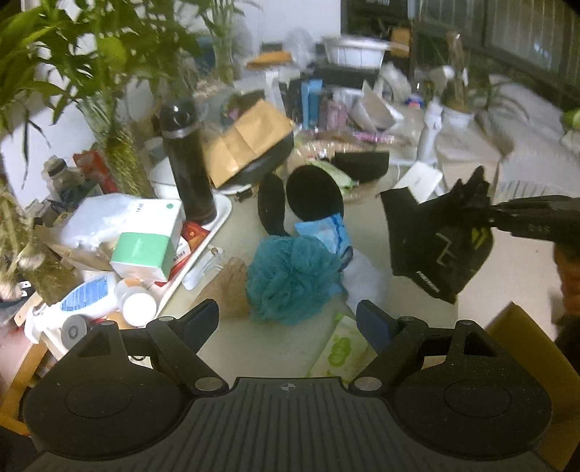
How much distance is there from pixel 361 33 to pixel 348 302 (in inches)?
55.78

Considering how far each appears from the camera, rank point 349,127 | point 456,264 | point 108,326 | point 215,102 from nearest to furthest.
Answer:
point 108,326, point 456,264, point 215,102, point 349,127

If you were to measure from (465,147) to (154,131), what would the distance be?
1.480 m

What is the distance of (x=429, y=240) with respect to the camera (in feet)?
0.874

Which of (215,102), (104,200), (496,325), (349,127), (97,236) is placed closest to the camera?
(496,325)

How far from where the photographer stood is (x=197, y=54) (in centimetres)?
56.2

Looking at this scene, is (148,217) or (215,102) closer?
(148,217)

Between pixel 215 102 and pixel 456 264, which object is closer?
pixel 456 264

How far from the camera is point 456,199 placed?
0.233 m

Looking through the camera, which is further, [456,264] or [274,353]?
[274,353]

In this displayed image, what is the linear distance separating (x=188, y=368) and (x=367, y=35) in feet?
5.155

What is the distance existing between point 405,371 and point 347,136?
0.687 metres

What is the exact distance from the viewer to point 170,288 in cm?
39.1

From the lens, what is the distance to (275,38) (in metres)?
1.194

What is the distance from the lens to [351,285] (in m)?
0.347

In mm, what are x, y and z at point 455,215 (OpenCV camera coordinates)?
(175, -28, 240)

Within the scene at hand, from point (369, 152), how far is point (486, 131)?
1.452 m

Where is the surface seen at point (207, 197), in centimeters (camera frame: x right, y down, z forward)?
(-15.2, -8.4, 48.7)

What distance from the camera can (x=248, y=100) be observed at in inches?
26.54

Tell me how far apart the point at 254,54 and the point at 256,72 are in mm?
663

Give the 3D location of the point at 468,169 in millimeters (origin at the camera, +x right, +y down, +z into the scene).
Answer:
(928, -373, 1120)

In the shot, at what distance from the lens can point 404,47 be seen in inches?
29.03

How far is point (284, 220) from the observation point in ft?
1.704
